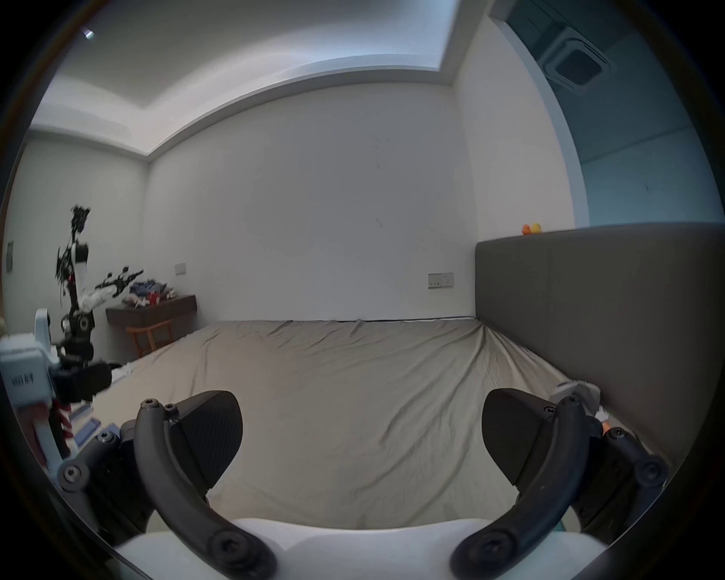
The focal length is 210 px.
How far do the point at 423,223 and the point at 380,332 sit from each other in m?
0.741

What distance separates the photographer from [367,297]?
141.0 centimetres

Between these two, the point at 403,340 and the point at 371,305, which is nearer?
the point at 403,340

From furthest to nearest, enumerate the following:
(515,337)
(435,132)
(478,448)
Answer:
(435,132), (515,337), (478,448)

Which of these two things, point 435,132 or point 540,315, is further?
point 435,132

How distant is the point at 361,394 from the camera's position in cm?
62.4

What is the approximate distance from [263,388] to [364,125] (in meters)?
1.668

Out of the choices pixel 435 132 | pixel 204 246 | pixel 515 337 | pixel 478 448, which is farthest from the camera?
pixel 204 246

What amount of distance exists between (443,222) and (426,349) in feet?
2.773

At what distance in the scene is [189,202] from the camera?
1403 millimetres

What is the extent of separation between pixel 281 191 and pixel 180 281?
128.8cm

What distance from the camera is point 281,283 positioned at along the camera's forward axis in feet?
4.727

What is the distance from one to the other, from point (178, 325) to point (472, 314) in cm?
239.3

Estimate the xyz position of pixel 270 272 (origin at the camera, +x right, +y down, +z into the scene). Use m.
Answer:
(-0.657, -0.126, 1.437)

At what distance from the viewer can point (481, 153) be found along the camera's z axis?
1.053 meters

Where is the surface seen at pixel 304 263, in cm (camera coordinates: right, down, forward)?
(-39.1, -18.3, 140.9)

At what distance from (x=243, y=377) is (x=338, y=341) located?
0.517m

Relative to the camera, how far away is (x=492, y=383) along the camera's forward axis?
1.877ft

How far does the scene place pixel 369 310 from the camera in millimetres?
1421

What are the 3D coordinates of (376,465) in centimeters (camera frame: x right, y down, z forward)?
(2.9, 36.7, 35.0)

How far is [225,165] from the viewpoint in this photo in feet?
4.394

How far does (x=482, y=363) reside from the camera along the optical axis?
28.17 inches

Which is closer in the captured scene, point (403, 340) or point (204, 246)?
point (403, 340)
